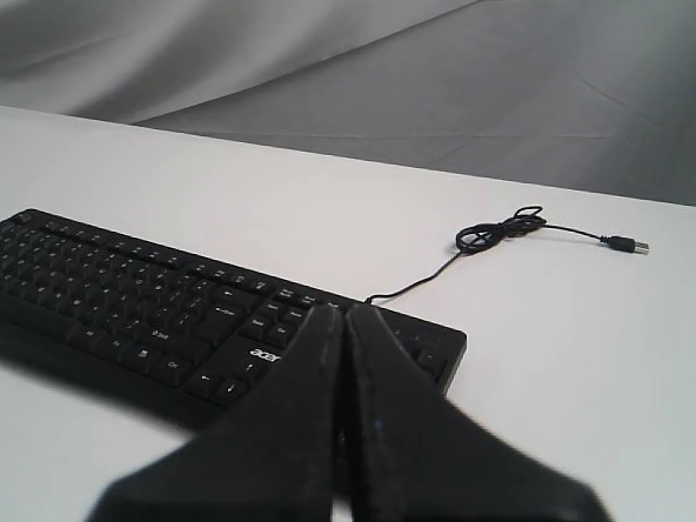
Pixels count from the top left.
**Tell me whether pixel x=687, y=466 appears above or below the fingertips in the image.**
below

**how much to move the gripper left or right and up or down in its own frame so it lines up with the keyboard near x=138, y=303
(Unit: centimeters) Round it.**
14 cm left and 13 cm down

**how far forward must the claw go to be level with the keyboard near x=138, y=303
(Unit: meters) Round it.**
roughly 0.28 m

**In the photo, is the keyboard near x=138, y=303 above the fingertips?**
yes

